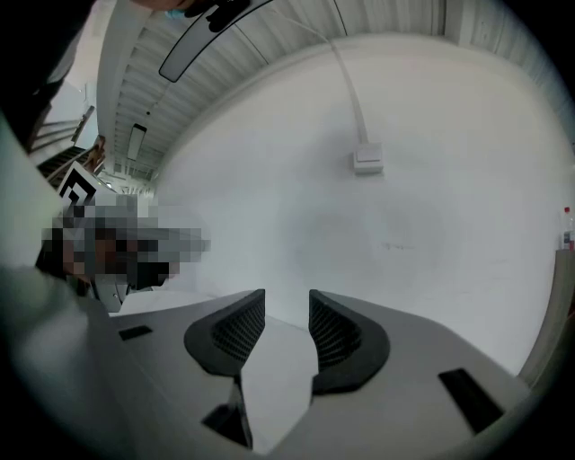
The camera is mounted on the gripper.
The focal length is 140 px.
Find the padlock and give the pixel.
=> I can't see the padlock here.
